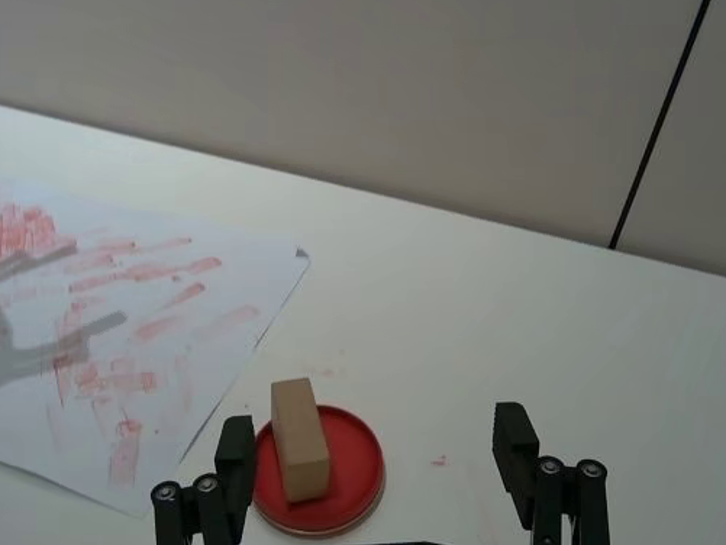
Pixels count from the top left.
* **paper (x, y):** (73, 323)
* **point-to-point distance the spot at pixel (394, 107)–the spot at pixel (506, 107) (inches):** 3.3
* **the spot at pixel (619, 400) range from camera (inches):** 12.3
